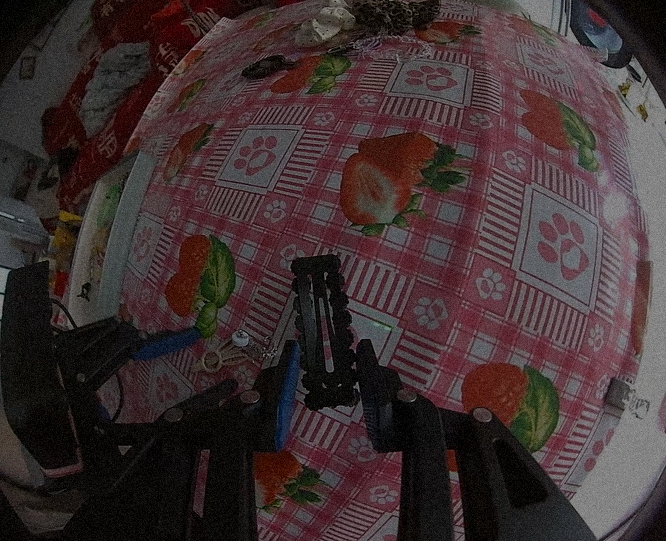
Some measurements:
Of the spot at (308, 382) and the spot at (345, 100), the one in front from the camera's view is the spot at (308, 382).
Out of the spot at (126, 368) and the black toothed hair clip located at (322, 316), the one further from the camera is the spot at (126, 368).
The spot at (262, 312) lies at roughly 6.9 inches from the camera.
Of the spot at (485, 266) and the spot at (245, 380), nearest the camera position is the spot at (485, 266).
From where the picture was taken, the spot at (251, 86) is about 9.2 inches away.
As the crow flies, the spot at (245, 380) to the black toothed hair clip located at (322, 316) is 3.4 inches.
